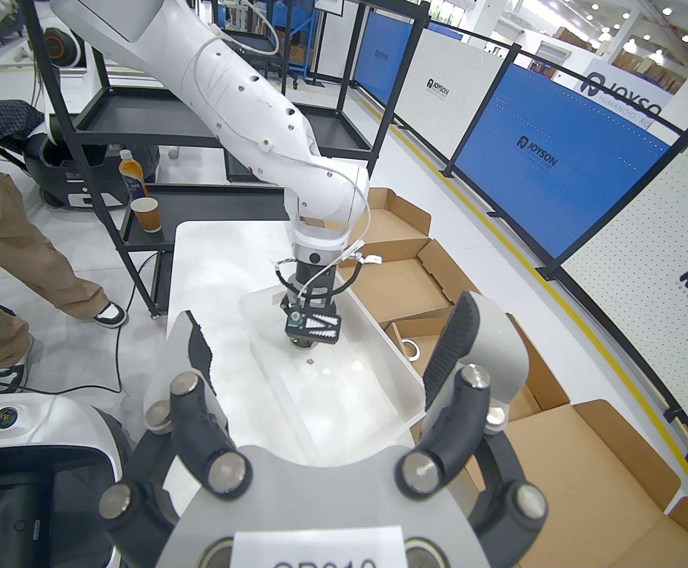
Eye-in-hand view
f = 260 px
The bin at pixel x=397, y=371 and the bottle at pixel x=133, y=172 sit about 96.0 cm from each other.
Of the bin at pixel x=397, y=371 and the black rack at pixel x=164, y=202, the more distant from the viewpoint is the black rack.
Taking depth into account, the black rack at pixel x=164, y=202 and pixel x=196, y=31 are 80.6 cm apart.
In terms of distance to the camera, between the bottle at pixel x=133, y=172 and pixel x=346, y=392 the larger belongs to the bottle at pixel x=133, y=172.
